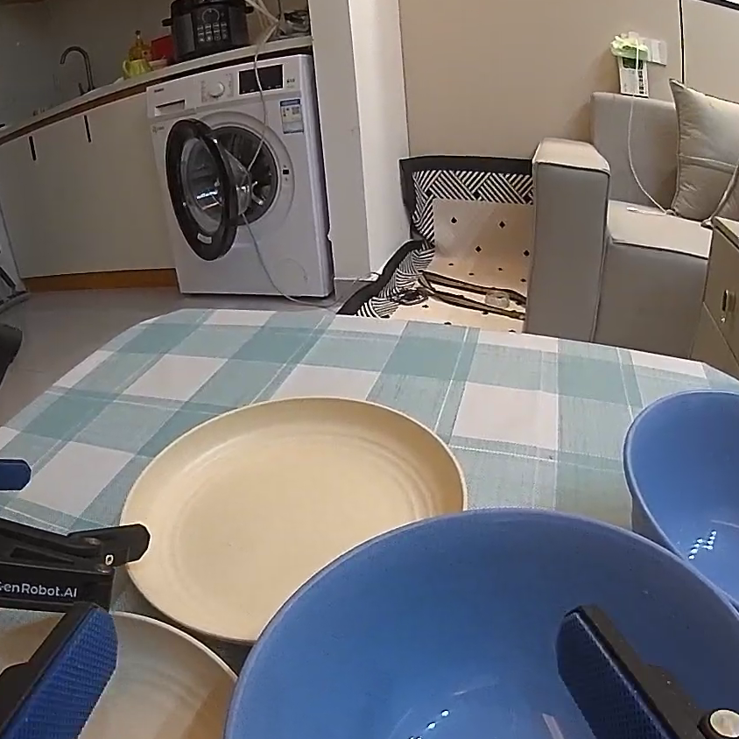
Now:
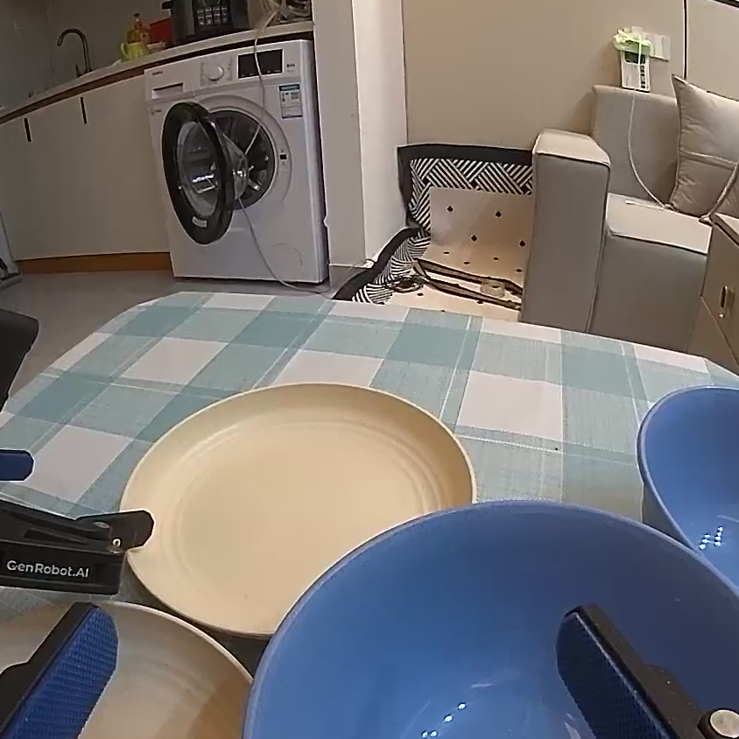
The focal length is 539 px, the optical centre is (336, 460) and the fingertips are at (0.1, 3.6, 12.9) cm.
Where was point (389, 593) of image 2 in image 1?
[375, 599]
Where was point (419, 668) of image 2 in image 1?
[408, 672]
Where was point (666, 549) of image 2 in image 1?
[652, 555]
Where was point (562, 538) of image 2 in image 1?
[550, 545]
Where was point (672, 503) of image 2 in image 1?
[659, 509]
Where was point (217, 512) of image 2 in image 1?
[215, 525]
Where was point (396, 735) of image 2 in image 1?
out of view
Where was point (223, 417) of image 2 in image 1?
[221, 432]
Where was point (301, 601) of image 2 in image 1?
[284, 608]
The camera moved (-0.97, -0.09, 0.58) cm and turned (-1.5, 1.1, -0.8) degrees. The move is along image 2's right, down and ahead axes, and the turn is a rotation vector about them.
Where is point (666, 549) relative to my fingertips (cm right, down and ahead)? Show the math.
In image 1: (652, 555)
Lens distortion: too large to triangulate
Depth ≈ 16.5 cm
Right of the camera ≈ 11.9 cm
Down from the camera ≈ 3.2 cm
Offset = (right, down, depth) - fingertips = (11.9, 3.2, 16.5) - (0.1, 3.6, 12.9) = (11.8, -0.4, 3.6) cm
Is that point where the fingertips would close? no
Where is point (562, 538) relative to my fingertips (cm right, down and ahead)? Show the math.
In image 1: (550, 545)
Lens distortion: too large to triangulate
Depth ≈ 18.5 cm
Right of the camera ≈ 8.3 cm
Down from the camera ≈ 2.9 cm
Offset = (right, down, depth) - fingertips = (8.3, 2.9, 18.5) - (0.1, 3.6, 12.9) = (8.2, -0.7, 5.6) cm
Is that point where the fingertips would close? no
